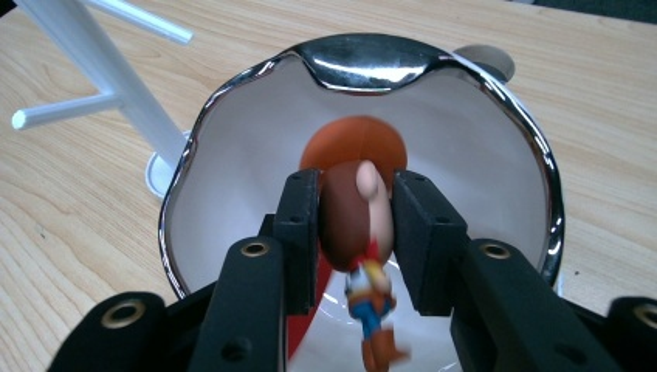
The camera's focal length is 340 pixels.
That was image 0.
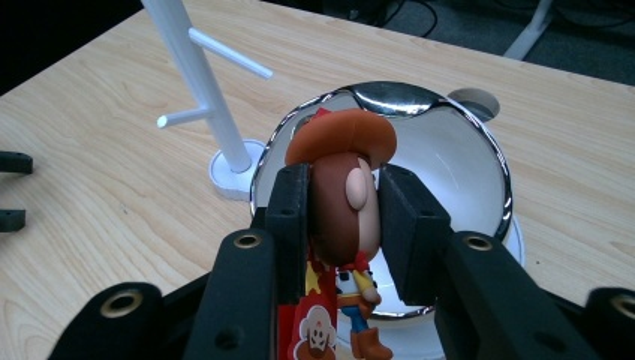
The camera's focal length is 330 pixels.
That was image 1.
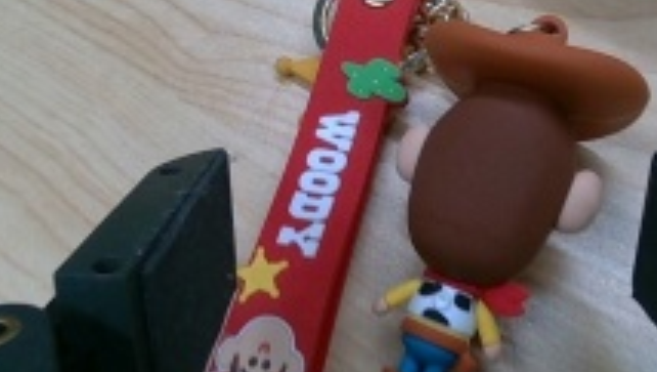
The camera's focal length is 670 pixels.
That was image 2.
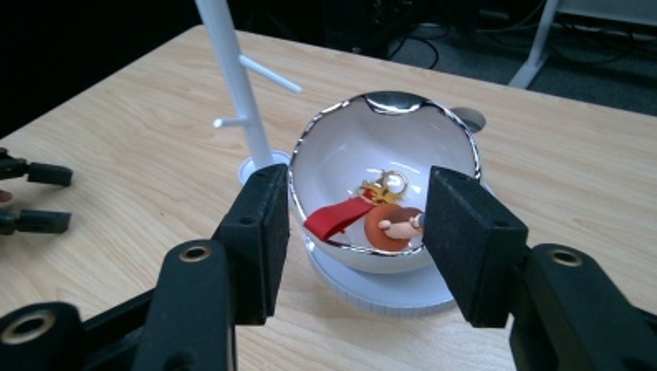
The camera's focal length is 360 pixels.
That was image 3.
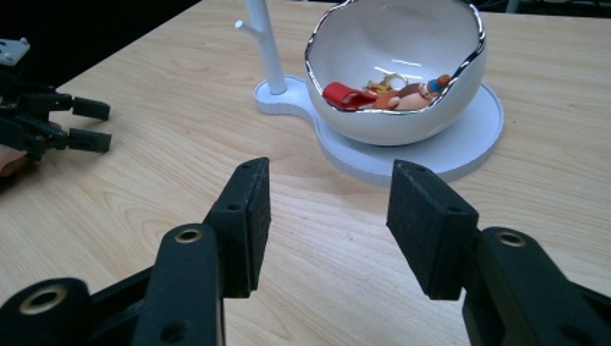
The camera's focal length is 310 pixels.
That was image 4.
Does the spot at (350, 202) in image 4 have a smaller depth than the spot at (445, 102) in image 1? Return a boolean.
false
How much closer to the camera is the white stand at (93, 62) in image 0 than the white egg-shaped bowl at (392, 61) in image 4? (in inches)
6.0 in
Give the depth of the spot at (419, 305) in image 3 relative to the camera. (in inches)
10.0 in
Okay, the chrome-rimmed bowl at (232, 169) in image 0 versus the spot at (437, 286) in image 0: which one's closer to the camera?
the spot at (437, 286) in image 0
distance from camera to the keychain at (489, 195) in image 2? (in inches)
4.2 in
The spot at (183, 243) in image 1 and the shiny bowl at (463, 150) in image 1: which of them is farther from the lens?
the spot at (183, 243) in image 1
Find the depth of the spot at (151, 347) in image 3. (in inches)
2.0 in
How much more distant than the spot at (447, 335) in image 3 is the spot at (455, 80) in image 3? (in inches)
8.1 in
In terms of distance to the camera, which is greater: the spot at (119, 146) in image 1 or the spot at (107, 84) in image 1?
the spot at (107, 84) in image 1
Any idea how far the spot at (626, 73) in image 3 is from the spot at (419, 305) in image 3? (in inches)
70.3 in
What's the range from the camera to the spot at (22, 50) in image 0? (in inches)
14.5 in
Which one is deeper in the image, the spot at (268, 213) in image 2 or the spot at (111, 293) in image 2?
the spot at (268, 213) in image 2
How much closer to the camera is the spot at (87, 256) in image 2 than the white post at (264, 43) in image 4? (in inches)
9.5 in
